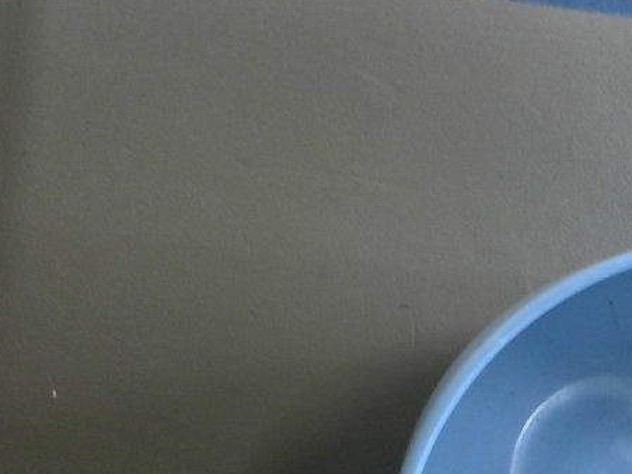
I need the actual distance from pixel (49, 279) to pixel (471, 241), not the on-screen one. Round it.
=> 11 cm
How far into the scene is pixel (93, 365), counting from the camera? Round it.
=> 18 cm
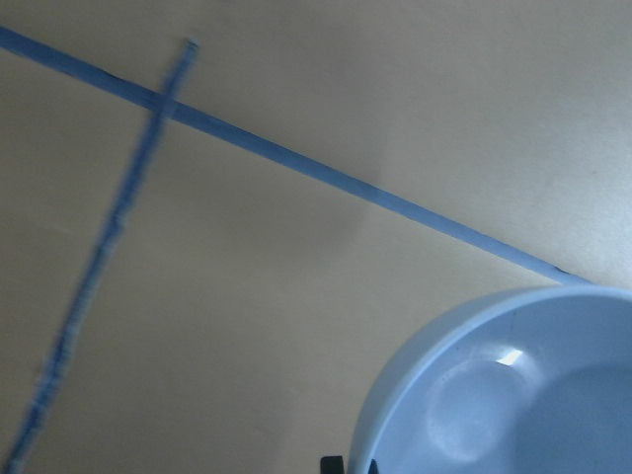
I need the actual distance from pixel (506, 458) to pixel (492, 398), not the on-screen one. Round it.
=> 3 cm
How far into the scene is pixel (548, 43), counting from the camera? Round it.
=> 32 cm
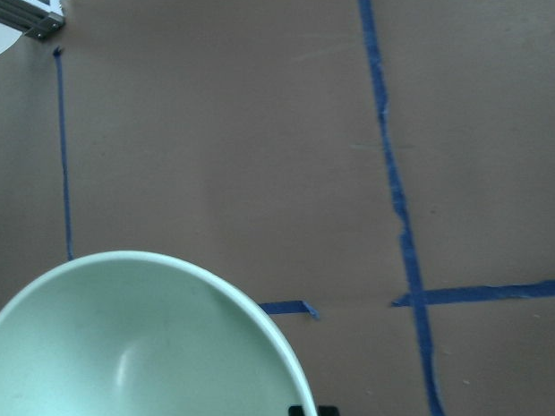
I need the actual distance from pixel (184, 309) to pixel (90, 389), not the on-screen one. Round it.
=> 6 cm
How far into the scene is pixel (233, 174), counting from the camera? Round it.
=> 38 cm
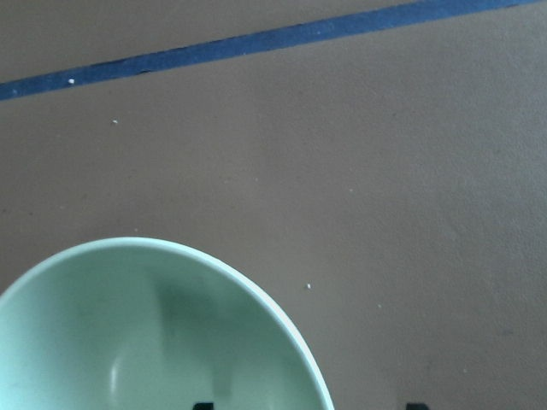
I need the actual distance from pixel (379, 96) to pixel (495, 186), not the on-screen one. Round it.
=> 6 cm
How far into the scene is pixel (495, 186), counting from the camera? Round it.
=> 16 cm
